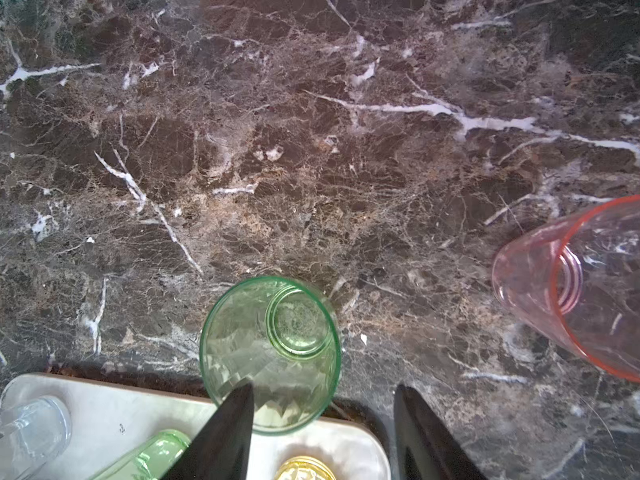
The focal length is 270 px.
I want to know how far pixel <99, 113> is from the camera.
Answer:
283 mm
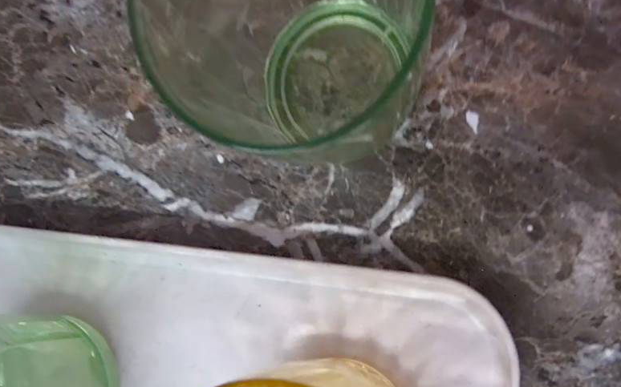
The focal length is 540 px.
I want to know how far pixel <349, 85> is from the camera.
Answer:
232 mm
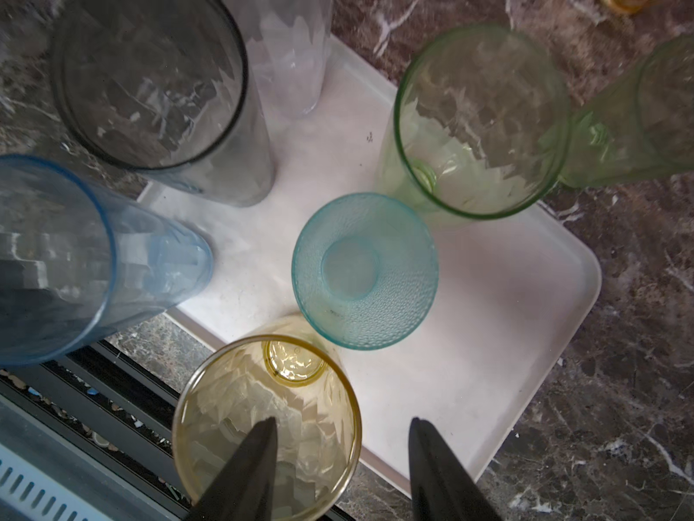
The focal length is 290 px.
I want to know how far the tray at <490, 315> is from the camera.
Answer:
279 mm
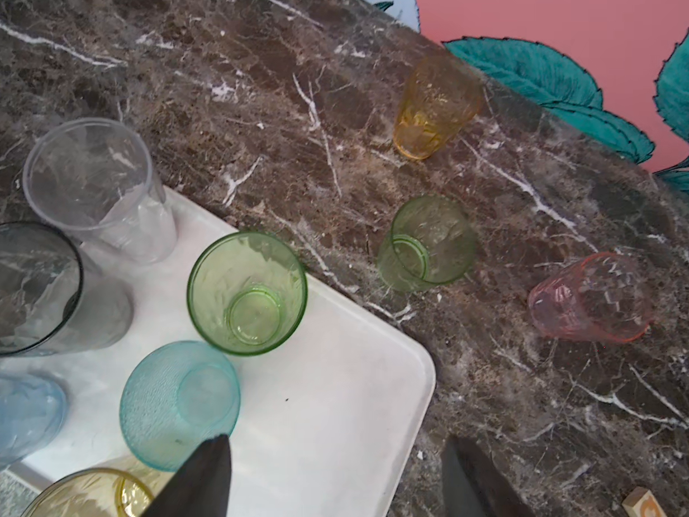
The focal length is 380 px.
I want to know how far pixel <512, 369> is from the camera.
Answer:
441 mm
